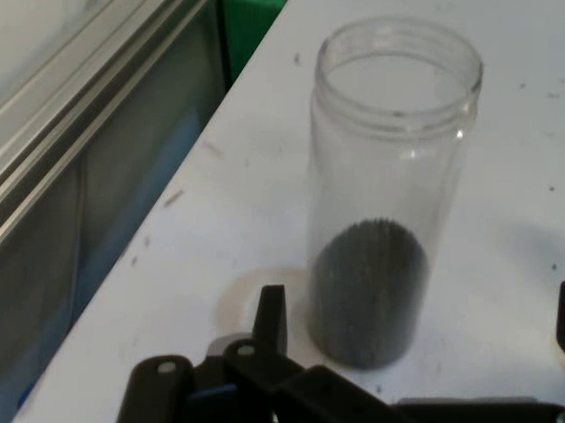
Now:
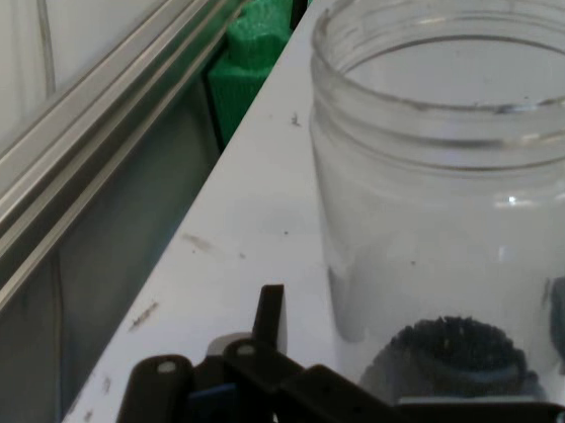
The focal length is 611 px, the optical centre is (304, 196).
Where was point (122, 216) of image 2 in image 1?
[136, 114]
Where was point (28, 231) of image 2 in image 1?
[75, 122]
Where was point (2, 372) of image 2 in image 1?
[36, 232]
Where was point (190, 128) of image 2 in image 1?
[200, 40]
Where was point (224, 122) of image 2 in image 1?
[231, 42]
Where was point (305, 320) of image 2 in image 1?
[288, 215]
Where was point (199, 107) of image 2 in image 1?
[210, 22]
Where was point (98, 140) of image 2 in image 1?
[131, 52]
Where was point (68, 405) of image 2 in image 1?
[82, 265]
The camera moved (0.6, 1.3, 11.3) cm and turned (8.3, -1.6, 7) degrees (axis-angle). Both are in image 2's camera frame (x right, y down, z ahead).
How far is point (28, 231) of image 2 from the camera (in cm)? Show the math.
Match in image 1: (75, 122)
Lens distortion: small
With the camera's turn undone = (75, 122) rotated by (-8.3, 1.6, -7) degrees = (93, 238)
Shift in x = 93 - 28 = 65 px
Pixels from centre = 93 - 304 = -211 px
Depth = (focal length * move right - pixels from centre * move ahead) / shift = (611 * 0.6 - (-211) * 11.3) / 65 = (366.6 - (-2384.3)) / 65 = 2750.9 / 65 = 42.3 cm
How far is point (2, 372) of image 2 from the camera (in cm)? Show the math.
Match in image 1: (36, 232)
Lens distortion: small
With the camera's turn undone = (36, 232) rotated by (-8.3, 1.6, -7) degrees = (62, 353)
Shift in x = 62 - 2 = 60 px
Pixels from centre = 62 - 304 = -242 px
Depth = (focal length * move right - pixels from centre * move ahead) / shift = (611 * 0.6 - (-242) * 11.3) / 60 = (366.6 - (-2734.6)) / 60 = 3101.2 / 60 = 51.7 cm
